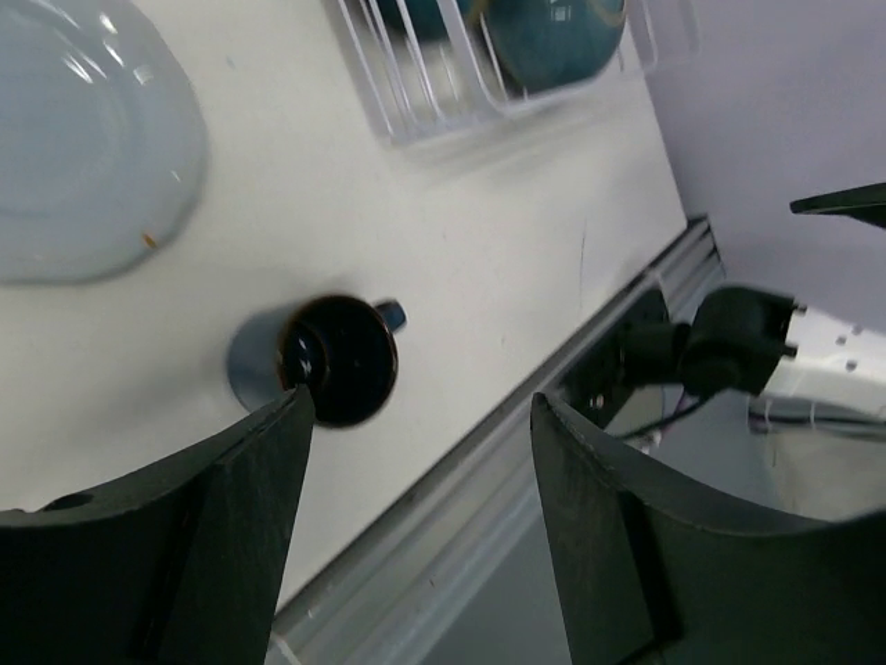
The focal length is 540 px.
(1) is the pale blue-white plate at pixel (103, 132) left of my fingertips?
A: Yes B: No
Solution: A
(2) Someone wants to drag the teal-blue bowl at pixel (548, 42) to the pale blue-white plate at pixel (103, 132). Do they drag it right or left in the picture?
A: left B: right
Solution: A
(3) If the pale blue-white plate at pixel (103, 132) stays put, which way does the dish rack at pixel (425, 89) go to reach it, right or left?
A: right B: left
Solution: B
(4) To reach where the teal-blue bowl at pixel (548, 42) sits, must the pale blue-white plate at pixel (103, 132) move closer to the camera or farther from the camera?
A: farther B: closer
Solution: A
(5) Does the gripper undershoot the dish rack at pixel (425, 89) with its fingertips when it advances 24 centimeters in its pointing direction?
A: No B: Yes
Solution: B
